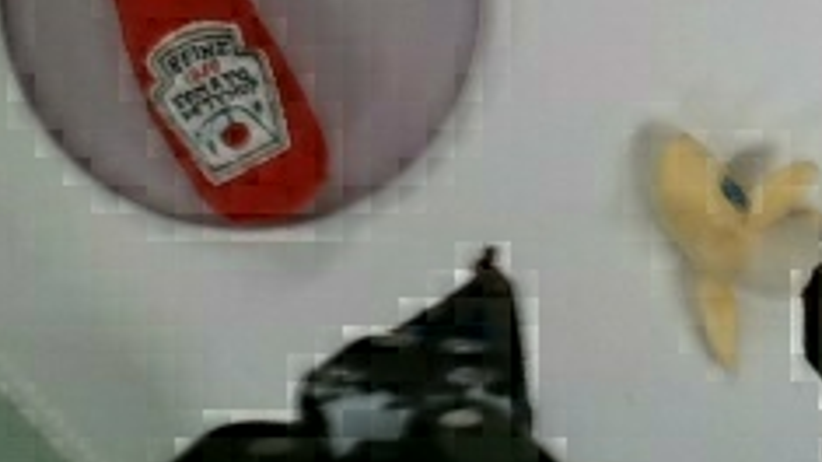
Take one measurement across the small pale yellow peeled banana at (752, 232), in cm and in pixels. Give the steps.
True span ≈ 7.3 cm
Opposite edges: (686, 258), (814, 209)
Span in the image = sqrt((814 - 686)^2 + (258 - 209)^2) = 137 px
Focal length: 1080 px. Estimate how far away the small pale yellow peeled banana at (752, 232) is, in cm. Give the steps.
Depth = focal length * true span / span in the image = 1080 * 7.3 / 137 = 57.5 cm
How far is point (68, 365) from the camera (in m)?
0.544
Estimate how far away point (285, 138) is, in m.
0.510
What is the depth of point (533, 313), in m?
0.559
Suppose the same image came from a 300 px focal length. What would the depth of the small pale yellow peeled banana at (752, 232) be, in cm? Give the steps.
Depth = focal length * true span / span in the image = 300 * 7.3 / 137 = 16.0 cm
